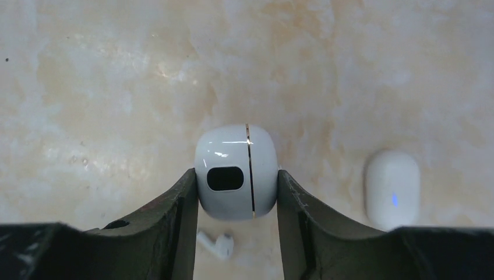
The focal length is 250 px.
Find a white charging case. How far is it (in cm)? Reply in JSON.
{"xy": [235, 163], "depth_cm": 12.4}
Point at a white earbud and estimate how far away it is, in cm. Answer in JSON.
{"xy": [220, 248], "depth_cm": 18.7}
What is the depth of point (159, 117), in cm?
17.2
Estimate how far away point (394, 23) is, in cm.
18.6
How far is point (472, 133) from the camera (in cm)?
21.4
